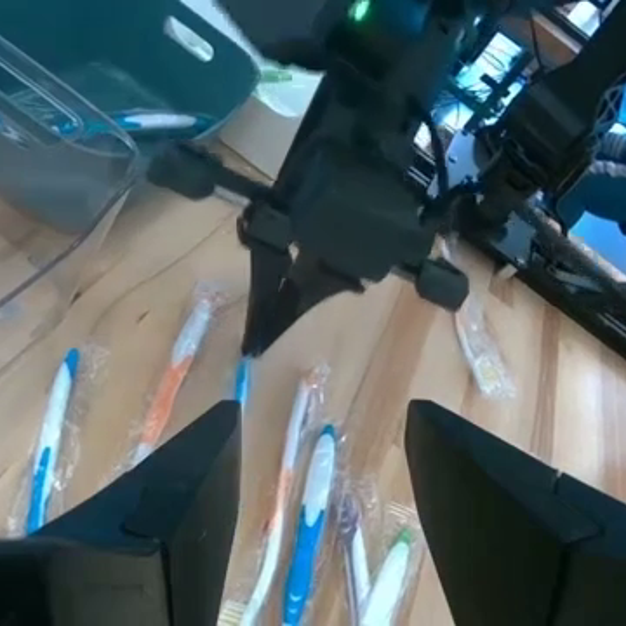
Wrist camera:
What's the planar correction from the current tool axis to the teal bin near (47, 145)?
13.3 cm to the left, 4.1 cm up
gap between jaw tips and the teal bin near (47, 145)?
25.0 cm
